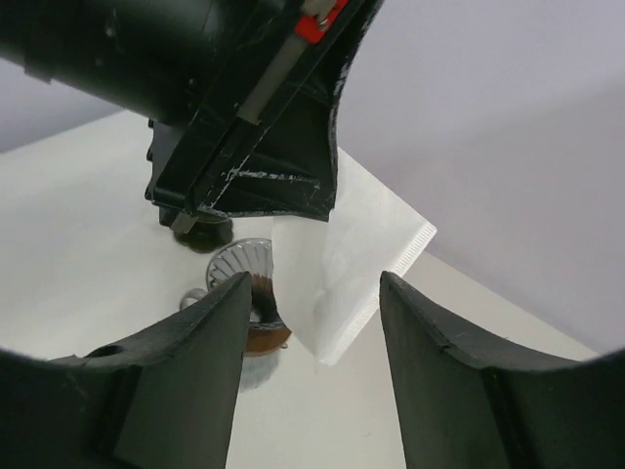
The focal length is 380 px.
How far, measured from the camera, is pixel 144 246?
0.549m

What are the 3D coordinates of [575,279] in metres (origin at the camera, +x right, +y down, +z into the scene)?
(0.451, 0.074, 0.659)

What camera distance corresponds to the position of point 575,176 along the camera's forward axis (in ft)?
1.899

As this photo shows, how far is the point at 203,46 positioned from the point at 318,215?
0.106 meters

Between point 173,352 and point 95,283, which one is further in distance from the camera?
point 95,283

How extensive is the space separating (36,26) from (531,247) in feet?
2.399

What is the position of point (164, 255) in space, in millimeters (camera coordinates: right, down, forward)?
(-220, 26, 551)

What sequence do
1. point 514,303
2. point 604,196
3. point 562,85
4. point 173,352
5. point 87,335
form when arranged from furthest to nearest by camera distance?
point 514,303, point 604,196, point 562,85, point 87,335, point 173,352

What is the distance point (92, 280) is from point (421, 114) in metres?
0.554

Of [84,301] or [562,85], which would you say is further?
[562,85]

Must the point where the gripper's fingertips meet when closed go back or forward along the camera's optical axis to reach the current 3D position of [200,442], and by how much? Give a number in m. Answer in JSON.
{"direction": "back", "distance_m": 0.062}

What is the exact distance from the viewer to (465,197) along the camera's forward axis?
2.224ft

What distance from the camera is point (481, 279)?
74.7 centimetres

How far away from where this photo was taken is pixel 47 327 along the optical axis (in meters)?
0.433

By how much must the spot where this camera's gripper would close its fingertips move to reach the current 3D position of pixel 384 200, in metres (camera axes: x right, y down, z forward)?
(0.037, -0.037, 0.057)

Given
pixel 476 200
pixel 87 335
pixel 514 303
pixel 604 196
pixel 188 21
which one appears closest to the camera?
pixel 188 21

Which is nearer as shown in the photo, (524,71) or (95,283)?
(95,283)

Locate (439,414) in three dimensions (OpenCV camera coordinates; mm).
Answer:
(25, 36, 78)

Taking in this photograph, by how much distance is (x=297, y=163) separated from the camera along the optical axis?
0.537 ft

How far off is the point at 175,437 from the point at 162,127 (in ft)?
0.308

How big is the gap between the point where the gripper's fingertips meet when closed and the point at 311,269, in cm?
6.8

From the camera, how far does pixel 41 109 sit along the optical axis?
0.659 metres

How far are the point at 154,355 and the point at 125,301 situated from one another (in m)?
0.468

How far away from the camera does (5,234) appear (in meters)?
0.496

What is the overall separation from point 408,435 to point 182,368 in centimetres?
6.7

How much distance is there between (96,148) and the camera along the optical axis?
659 millimetres

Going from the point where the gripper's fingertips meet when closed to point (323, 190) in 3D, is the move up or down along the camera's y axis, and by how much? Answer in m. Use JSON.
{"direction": "up", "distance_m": 0.039}
